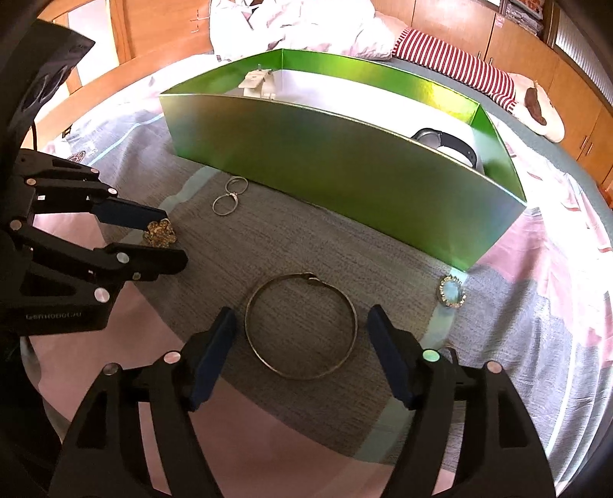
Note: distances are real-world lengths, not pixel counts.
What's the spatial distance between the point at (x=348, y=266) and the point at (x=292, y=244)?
About 3.7 centimetres
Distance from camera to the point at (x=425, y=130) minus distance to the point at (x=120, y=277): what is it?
About 10.7 centimetres
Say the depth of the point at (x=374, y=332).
About 10.4 centimetres
